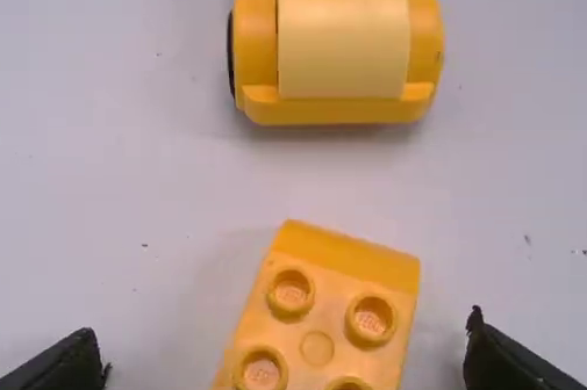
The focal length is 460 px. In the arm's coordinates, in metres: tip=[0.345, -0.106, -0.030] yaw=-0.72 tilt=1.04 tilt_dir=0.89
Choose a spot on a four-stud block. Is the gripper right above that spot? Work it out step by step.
Four-stud block: pixel (331, 336)
Where the gripper would land: (283, 351)
Gap right in the picture ≈ 0.010 m
Gap up in the picture ≈ -0.001 m
Picture right, in the arm's axes = (cos(yaw), sin(yaw)) = (cos(-0.72), sin(-0.72)) = (0.752, -0.659)
Picture up, in the arm's axes = (-sin(yaw), cos(yaw)) = (0.659, 0.752)
Move = gap right × picture right + gap up × picture up = 0.010 × (0.752, -0.659) + (-0.001) × (0.659, 0.752) = (0.007, -0.007) m
Target = tip + move = (0.345, -0.106) + (0.007, -0.007) = (0.352, -0.113) m
Distance to move = √(0.007² + (-0.007)²) = 0.010 m
Lined up (within 0.02 m)? 0.010 < 0.02, so yes
